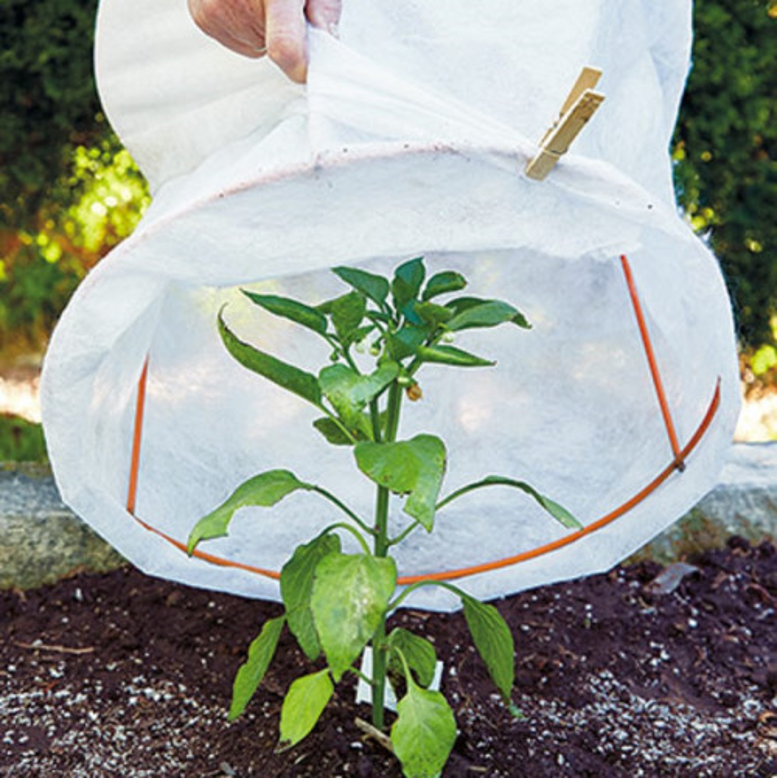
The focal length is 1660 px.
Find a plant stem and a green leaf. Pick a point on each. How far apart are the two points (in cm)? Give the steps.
Plant stem: at (381, 552), depth ≈ 120.2 cm
Green leaf: at (350, 604), depth ≈ 106.7 cm
Offset across the image ≈ 2.8 cm
Depth offset = 120.2 - 106.7 = 13.5 cm
Distance = sqrt(offset across the image^2 + depth offset^2) = sqrt(2.8^2 + 13.5^2) = 13.8 cm
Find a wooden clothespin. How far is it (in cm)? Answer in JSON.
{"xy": [567, 123], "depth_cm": 101.1}
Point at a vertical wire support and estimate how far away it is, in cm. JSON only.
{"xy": [653, 365], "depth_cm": 141.5}
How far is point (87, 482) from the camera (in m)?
1.234
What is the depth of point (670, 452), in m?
1.399
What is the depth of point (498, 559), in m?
1.421
